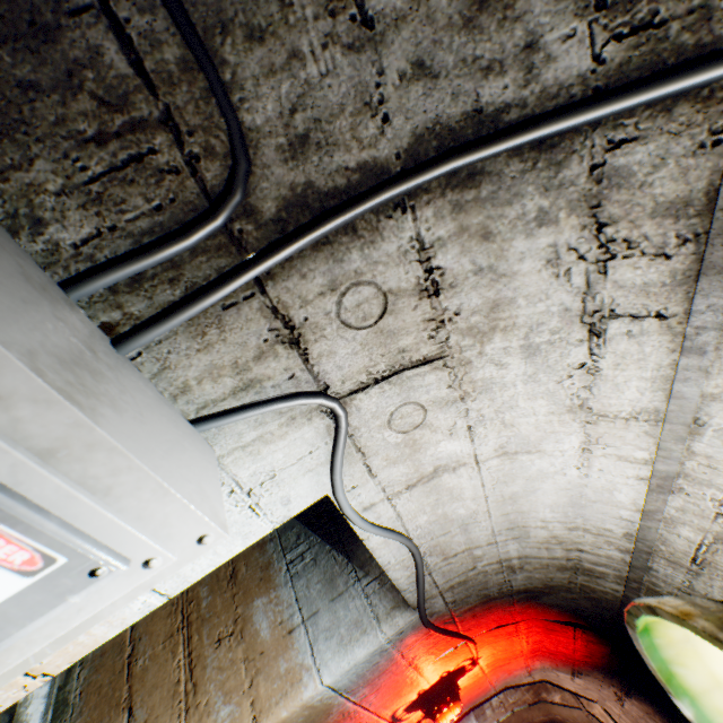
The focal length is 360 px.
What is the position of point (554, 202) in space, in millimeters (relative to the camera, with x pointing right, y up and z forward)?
(358, 295, 671)

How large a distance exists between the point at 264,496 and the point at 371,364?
0.48 m

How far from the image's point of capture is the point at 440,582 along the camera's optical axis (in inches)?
65.2

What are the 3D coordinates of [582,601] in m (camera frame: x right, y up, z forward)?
(1.12, -1.22, 1.84)

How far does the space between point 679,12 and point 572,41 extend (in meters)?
0.12

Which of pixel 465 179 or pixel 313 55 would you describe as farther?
pixel 465 179

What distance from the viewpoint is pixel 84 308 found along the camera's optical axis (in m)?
0.63

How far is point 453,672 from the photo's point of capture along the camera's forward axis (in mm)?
2369

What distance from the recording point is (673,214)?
24.5 inches

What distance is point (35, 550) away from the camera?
0.46m

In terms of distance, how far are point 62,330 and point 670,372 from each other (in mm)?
1159

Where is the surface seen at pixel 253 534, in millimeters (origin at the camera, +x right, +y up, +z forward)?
(-312, -502, 1047)

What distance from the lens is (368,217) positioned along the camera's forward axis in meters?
0.70

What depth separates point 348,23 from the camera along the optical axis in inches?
21.0

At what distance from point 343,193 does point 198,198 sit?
0.26 meters

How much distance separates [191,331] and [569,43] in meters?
0.79

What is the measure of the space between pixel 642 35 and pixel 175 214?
0.75 m

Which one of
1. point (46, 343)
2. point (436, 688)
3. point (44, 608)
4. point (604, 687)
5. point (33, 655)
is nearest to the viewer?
point (46, 343)

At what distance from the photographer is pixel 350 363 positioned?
883 mm

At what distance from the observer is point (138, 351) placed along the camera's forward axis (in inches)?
27.5

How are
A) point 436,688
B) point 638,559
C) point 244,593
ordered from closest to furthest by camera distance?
point 638,559
point 244,593
point 436,688

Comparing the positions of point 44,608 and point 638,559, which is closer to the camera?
point 44,608

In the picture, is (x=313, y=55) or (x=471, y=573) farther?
(x=471, y=573)
